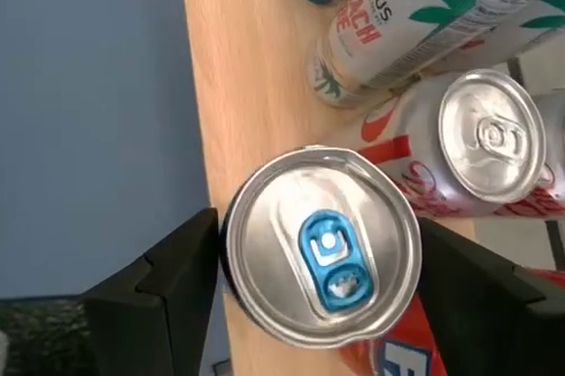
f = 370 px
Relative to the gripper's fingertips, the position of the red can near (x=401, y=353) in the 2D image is lower.
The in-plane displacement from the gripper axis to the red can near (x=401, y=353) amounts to 4.1 cm to the right and 7.9 cm down.
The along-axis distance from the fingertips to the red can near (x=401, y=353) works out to 3.0 cm.
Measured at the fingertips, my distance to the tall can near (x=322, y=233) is 0.2 cm.
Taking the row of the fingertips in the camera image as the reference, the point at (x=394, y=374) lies below it.
